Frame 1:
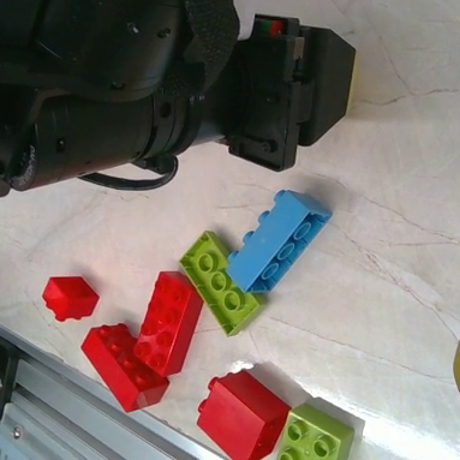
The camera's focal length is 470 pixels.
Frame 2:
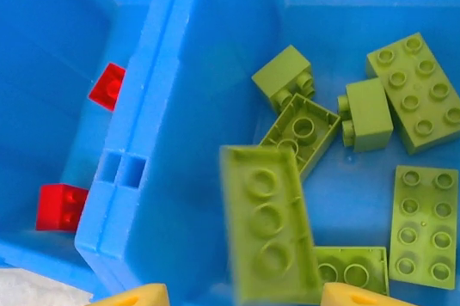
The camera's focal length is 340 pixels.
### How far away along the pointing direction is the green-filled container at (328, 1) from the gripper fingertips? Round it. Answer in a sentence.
Depth-wise, along the approach, the green-filled container at (328, 1) lies in front of the fingers by 8 in.

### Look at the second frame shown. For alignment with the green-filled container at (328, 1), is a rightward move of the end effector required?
Yes.

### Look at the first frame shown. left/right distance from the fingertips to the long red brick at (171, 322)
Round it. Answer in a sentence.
To be in line with the long red brick at (171, 322), the fingertips should slide 1 in left.

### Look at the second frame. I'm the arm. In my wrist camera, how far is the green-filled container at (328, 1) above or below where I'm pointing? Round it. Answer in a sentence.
According to the wrist camera, the green-filled container at (328, 1) sits relative to the claw's center line at 3 in up.

